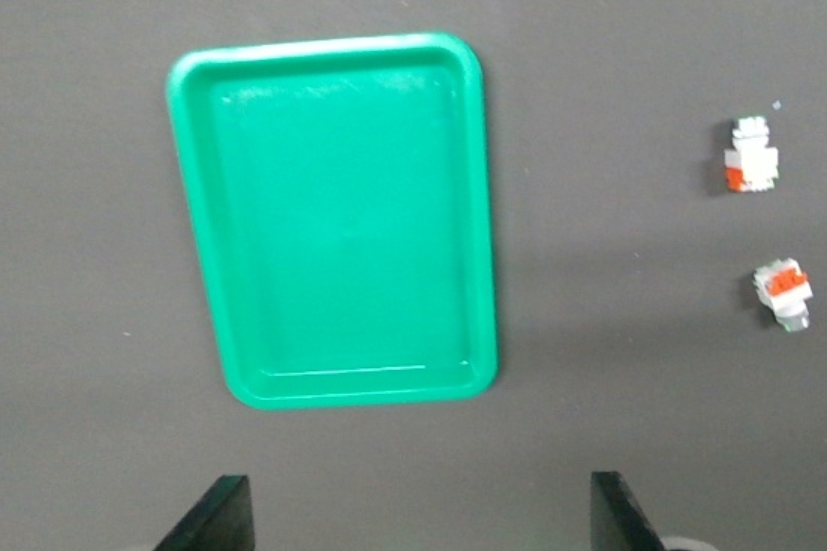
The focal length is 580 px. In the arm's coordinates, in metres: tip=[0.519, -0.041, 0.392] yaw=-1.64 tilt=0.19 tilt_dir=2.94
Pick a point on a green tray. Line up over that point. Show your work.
Green tray: at (336, 219)
Where the gripper would land: (458, 244)
Offset right in the image: about -0.113 m
Offset up in the image: about 0.026 m
Image right, in the arm's axes = (cos(yaw), sin(yaw)) = (cos(-1.64), sin(-1.64)) = (-0.069, -0.998)
Image up, in the arm's axes = (-sin(yaw), cos(yaw)) = (0.998, -0.069)
Move = offset right * image right + offset up * image up = -0.113 * (-0.069, -0.998) + 0.026 * (0.998, -0.069) = (0.034, 0.111) m
Goal = tip + move = (0.519, -0.041) + (0.034, 0.111) = (0.553, 0.070) m
Distance to move = sqrt(0.034^2 + 0.111^2) = 0.116 m
Lined up before the move (within 0.02 m)? 0.116 >= 0.02, so no
